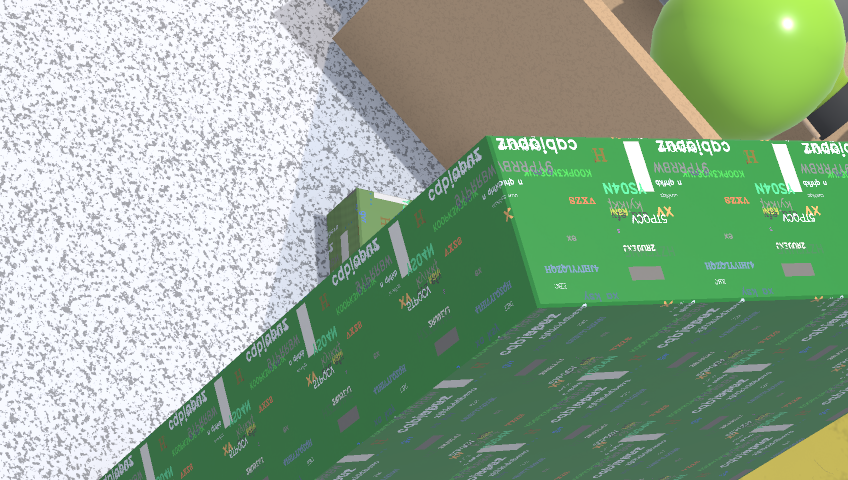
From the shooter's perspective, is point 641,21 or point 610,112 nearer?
point 610,112

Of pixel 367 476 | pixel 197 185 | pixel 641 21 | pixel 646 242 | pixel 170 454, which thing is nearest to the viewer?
pixel 646 242

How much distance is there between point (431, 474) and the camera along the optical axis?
2.592 ft

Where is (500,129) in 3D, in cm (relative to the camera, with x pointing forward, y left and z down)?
(101.8, -3.1, -4.5)

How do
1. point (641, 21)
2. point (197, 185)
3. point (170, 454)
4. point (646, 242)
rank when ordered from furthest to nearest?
point (641, 21), point (197, 185), point (170, 454), point (646, 242)

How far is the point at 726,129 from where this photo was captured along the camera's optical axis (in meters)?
1.00

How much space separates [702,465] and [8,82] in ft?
0.99

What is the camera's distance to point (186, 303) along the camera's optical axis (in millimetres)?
950

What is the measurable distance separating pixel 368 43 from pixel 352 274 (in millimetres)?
308

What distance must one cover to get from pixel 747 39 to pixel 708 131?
46mm

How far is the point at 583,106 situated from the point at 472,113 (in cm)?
5.7

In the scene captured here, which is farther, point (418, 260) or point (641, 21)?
point (641, 21)

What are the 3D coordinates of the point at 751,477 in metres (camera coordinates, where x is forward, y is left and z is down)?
(1.059, -0.139, 0.101)

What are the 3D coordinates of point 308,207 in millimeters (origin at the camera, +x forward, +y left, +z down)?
(1002, 46, -13)

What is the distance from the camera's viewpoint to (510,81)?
100.1 centimetres

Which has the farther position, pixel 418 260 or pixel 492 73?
pixel 492 73

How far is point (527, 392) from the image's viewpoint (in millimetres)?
736

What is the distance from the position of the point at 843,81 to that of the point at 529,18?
218mm

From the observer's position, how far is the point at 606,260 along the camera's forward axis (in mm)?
688

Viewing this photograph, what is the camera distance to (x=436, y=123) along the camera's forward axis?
103.7cm

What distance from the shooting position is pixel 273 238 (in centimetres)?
98.6

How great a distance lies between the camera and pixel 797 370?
31.10 inches
